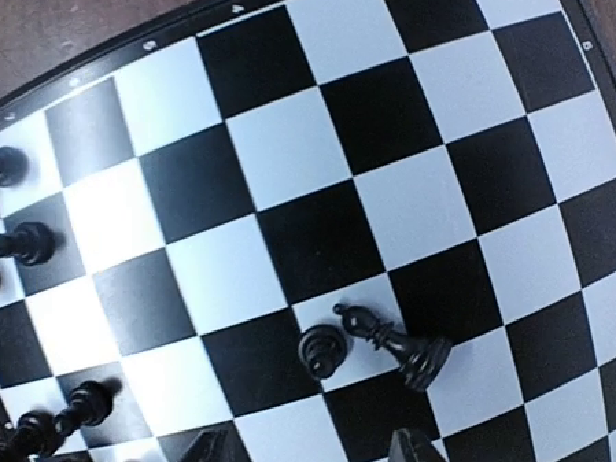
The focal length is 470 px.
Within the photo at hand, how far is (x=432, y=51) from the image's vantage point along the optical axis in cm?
14.2

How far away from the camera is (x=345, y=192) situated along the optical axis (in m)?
0.14

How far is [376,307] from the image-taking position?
0.479 feet

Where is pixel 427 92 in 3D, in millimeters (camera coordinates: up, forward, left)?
(44, 142, -39)

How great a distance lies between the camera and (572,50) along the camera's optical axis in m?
0.14

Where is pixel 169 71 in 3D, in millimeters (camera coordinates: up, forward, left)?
(53, 146, 47)

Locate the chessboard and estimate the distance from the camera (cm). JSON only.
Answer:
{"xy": [310, 141], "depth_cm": 14.5}

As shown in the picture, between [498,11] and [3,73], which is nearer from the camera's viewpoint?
[498,11]

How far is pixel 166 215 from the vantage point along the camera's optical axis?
0.486ft

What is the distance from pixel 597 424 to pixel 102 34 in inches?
9.71

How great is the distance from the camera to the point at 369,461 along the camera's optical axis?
0.15 metres

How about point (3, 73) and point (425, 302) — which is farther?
point (3, 73)

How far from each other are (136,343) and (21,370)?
0.183 ft

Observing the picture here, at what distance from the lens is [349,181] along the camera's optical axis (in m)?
0.14

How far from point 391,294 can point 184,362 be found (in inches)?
2.85

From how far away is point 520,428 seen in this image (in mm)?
145

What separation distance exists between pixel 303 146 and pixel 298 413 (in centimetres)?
8.8
